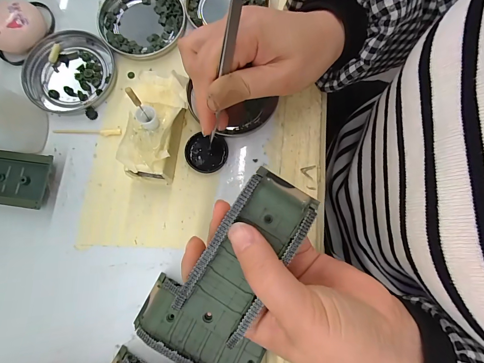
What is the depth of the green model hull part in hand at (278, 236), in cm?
16.4
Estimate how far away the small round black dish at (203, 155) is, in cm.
24.4
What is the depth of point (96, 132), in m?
0.25
